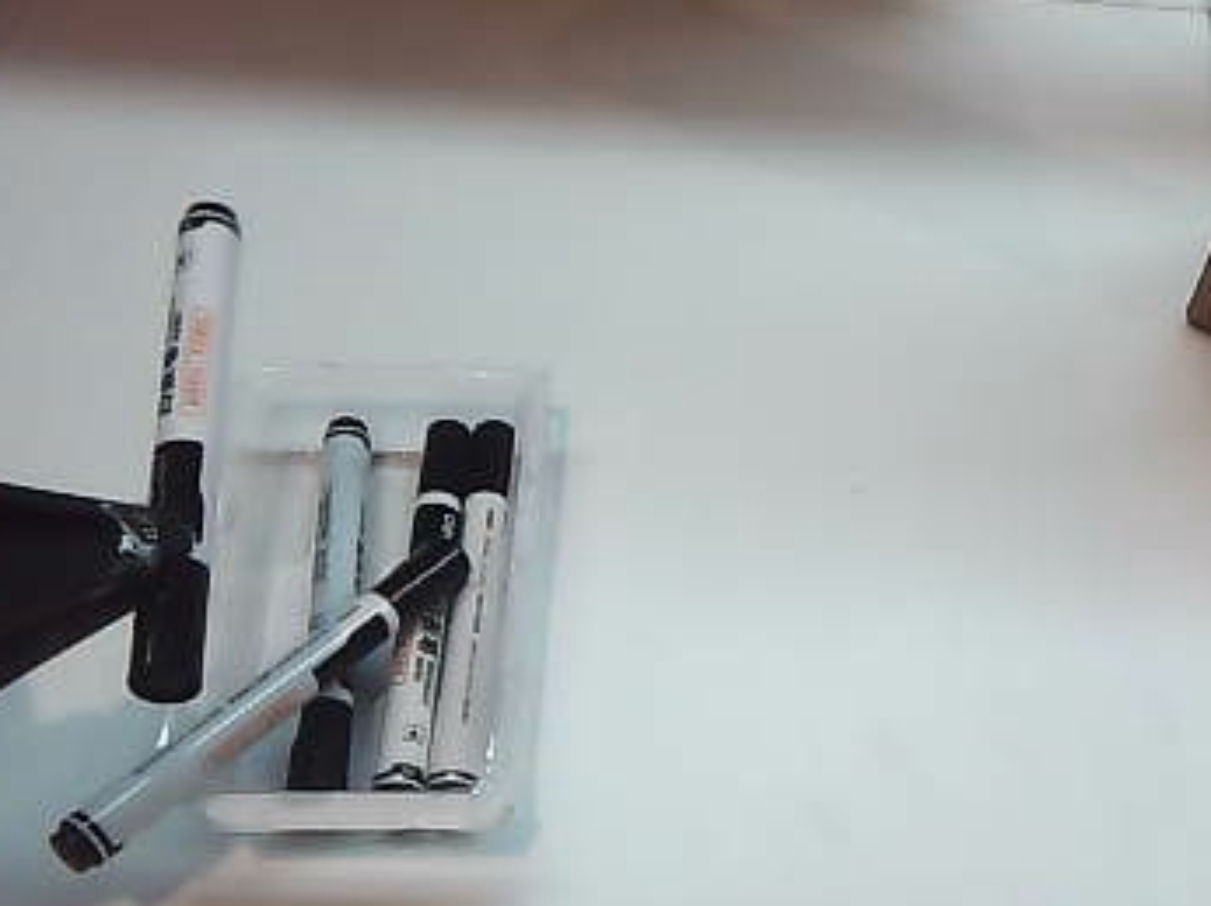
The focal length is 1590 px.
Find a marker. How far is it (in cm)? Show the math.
Position in the image: (106, 823)
Endpoints: (60, 859), (458, 551)
Apparent size = √((458 − 60)² + (859 − 551)²) = 503 px
Real size ≈ 14.4 cm
Depth = focal length × real size ÷ apparent size = 1590 × 14.4 ÷ 503 = 45.5 cm
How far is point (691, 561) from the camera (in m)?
0.532
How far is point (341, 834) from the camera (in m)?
0.471
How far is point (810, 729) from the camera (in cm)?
49.9
